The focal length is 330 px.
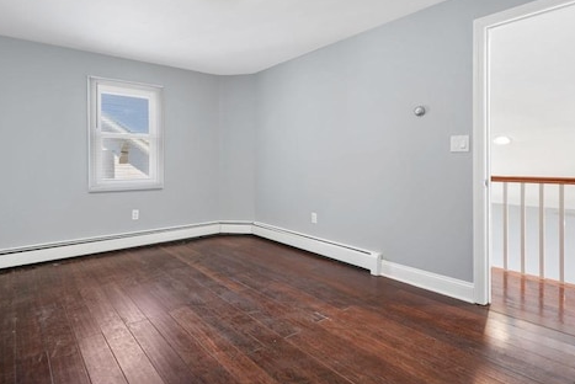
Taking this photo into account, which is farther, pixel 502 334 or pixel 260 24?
pixel 260 24

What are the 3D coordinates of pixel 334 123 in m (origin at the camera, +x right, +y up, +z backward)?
(0.49, 0.75, -3.61)

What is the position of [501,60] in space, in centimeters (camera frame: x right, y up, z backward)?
(235, 146, -380)

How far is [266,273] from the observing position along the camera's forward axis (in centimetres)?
322

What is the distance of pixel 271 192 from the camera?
453 cm

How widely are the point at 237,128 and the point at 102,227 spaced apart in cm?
218

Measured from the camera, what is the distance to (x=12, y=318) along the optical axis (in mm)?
2178

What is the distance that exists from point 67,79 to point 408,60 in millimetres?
3507

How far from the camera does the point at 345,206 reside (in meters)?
3.58

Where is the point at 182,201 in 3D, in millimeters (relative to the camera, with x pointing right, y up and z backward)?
(-1435, -118, -4447)

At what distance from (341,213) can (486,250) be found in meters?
1.35

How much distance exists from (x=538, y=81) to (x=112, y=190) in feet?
16.5

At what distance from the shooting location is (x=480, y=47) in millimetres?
2514

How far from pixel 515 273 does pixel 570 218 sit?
9.88ft

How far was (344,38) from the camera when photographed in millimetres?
3407

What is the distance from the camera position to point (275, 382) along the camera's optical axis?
5.49 feet

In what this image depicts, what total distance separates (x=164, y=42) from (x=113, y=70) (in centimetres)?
88

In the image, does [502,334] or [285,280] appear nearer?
[502,334]

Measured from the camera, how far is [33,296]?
8.35ft

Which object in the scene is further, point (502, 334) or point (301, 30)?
point (301, 30)

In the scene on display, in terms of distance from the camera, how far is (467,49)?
259cm

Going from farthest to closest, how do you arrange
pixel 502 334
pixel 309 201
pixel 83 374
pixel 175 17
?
1. pixel 309 201
2. pixel 175 17
3. pixel 502 334
4. pixel 83 374

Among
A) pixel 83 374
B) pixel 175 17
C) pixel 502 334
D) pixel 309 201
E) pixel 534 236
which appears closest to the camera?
pixel 83 374
